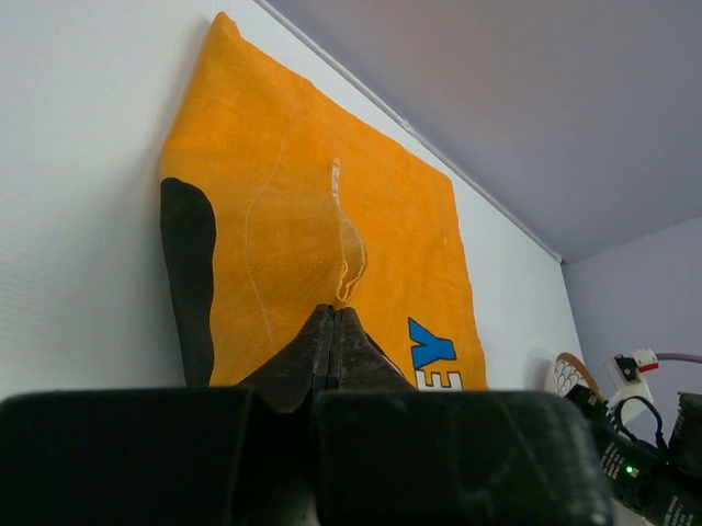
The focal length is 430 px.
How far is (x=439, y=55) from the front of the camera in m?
0.588

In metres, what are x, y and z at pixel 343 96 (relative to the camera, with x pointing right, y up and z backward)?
(-0.014, 0.228, -0.566)

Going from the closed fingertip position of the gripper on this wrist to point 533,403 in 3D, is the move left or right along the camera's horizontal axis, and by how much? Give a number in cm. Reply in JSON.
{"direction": "right", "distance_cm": 2.0}

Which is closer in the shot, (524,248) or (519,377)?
(519,377)

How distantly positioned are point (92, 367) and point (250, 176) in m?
0.188

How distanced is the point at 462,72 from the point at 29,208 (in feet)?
1.817

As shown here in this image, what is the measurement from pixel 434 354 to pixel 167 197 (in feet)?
1.054

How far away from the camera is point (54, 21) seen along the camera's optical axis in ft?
1.033

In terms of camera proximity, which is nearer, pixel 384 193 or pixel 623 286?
pixel 384 193

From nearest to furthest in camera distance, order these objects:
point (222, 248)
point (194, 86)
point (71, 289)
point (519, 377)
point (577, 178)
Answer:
point (71, 289) → point (222, 248) → point (194, 86) → point (519, 377) → point (577, 178)

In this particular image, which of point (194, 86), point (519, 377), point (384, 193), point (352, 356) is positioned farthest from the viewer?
point (519, 377)

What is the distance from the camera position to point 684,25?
53.6cm

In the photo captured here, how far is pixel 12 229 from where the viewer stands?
9.63 inches

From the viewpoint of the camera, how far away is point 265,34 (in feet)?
1.633

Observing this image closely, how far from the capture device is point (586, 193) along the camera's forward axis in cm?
79.6

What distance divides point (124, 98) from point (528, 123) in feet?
1.889

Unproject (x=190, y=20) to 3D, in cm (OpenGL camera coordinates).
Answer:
(-16.1, 24.5, -41.8)

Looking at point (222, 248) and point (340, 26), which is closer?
point (222, 248)

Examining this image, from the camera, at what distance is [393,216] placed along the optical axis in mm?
532

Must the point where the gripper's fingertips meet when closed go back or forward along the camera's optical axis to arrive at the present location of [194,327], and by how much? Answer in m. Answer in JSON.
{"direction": "forward", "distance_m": 0.124}

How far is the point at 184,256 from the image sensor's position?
0.953 ft

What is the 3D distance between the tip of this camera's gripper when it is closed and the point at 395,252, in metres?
0.362

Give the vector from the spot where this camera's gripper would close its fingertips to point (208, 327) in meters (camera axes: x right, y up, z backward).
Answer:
(-0.085, -0.020, -0.117)

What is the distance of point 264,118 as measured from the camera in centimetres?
41.3

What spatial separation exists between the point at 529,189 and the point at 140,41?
2.189 ft

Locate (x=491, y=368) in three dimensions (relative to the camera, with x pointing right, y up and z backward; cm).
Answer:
(18.0, -13.0, -55.9)

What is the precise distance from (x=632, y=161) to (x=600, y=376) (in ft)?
1.357
